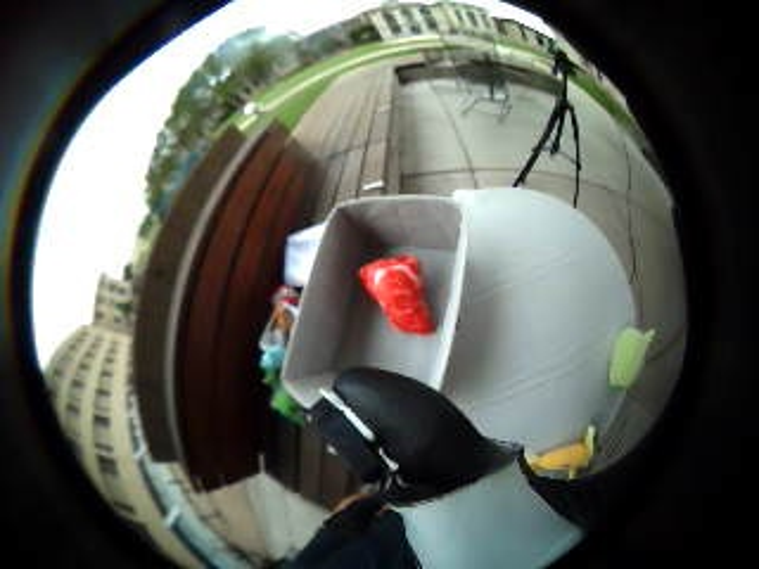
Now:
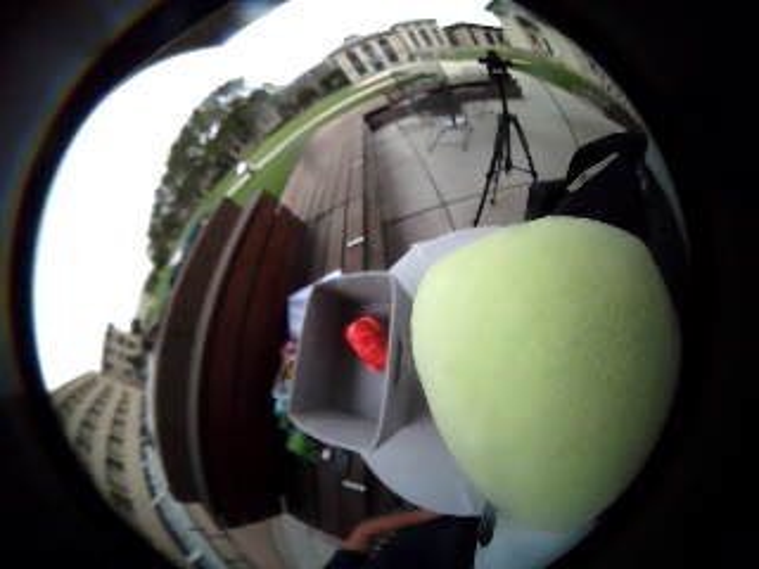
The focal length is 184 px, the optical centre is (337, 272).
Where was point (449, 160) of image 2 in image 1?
[483, 128]
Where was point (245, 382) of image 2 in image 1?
[230, 330]
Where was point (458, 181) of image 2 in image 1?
[491, 151]
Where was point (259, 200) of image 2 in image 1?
[268, 127]
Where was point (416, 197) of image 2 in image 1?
[441, 157]
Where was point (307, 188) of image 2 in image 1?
[322, 126]
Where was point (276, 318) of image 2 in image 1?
[271, 260]
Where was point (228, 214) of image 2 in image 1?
[231, 143]
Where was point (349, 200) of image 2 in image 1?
[370, 143]
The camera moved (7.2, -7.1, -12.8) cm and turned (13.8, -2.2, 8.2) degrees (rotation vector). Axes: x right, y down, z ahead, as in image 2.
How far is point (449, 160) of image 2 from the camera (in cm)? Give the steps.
In image 1: (483, 128)
Lens distortion: too large to triangulate
Depth ≈ 147.7 cm
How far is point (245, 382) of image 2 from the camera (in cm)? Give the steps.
In image 1: (230, 330)
Lens distortion: too large to triangulate
Depth ≈ 90.4 cm
